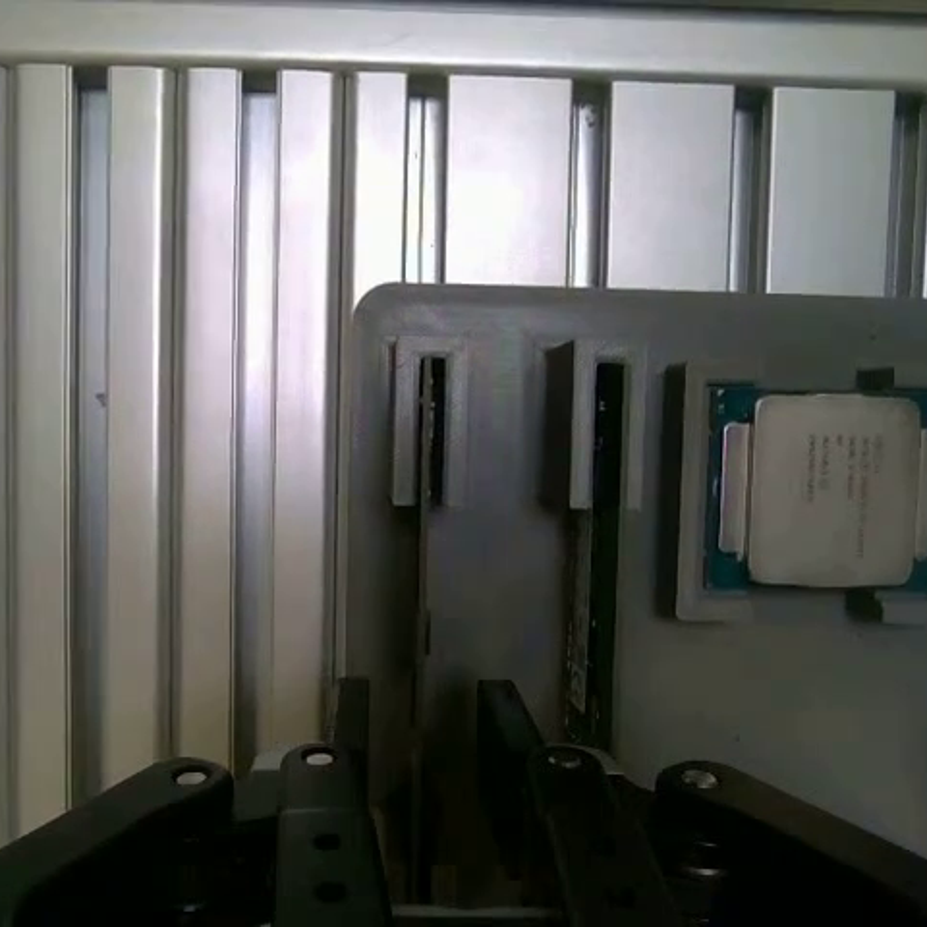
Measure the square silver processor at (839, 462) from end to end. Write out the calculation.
True size: about 4.3 cm
Opposite edges: (834, 588), (843, 395)
Size in the image = sqrt((843 - 834)^2 + (588 - 395)^2) = 193 px
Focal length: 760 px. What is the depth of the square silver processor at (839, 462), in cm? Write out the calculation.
Depth = focal length * true size / size in the image = 760 * 4.3 / 193 = 16.9 cm
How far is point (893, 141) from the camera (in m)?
0.186
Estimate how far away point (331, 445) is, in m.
0.185
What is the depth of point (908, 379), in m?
0.170
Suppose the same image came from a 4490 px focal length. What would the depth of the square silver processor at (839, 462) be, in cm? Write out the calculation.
Depth = focal length * true size / size in the image = 4490 * 4.3 / 193 = 100.0 cm
